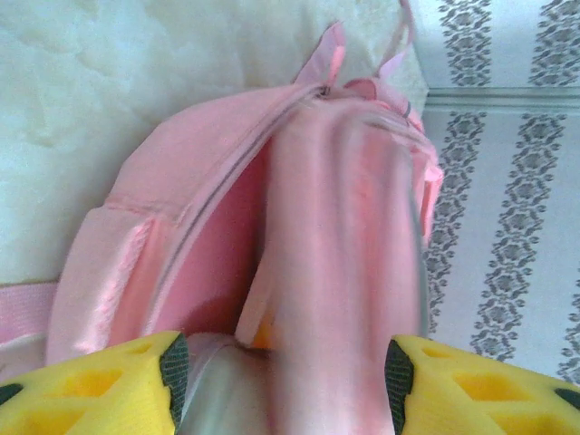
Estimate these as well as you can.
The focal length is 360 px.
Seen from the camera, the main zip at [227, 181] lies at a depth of 15.4 cm.
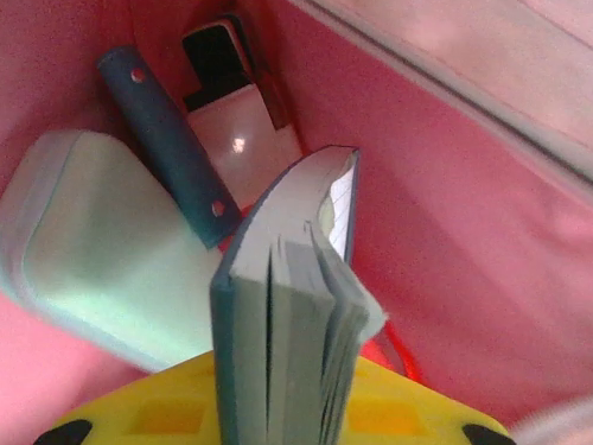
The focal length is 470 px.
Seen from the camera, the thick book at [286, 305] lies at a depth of 5.8 cm.
